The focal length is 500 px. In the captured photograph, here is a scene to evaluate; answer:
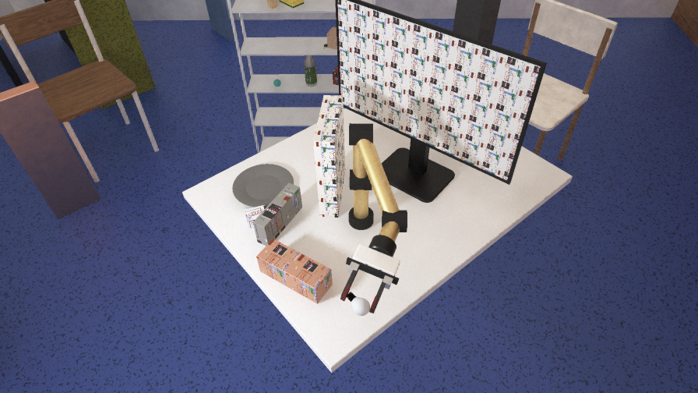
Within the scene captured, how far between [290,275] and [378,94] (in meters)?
0.597

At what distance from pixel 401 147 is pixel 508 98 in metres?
0.521

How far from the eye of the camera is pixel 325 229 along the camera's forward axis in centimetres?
144.4

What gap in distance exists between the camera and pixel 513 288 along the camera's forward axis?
231.8 cm

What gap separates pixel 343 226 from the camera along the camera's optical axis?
1451 millimetres

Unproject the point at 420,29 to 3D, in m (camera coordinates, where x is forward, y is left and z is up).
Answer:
(1.247, -0.179, 0.419)

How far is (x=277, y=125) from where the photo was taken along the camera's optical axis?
283.3cm

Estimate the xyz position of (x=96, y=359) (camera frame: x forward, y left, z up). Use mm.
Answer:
(2114, 1070, -693)

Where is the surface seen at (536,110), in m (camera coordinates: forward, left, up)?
(2.505, -0.943, 0.433)

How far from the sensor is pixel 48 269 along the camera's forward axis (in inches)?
96.33

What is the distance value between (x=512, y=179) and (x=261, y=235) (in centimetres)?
80.1

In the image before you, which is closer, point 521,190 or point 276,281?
point 276,281

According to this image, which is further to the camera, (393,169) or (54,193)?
(54,193)

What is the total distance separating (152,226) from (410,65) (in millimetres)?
1837

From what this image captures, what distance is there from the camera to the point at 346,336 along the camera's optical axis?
1208 mm

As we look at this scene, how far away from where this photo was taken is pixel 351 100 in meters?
1.572

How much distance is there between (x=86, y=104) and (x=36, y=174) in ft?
1.446

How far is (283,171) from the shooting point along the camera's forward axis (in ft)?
5.247

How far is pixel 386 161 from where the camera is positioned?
1626 mm

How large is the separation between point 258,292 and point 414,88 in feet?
4.449

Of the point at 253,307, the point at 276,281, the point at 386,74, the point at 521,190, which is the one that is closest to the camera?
the point at 276,281

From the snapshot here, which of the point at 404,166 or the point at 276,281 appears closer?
the point at 276,281

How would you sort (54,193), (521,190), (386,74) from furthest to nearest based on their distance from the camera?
(54,193)
(521,190)
(386,74)
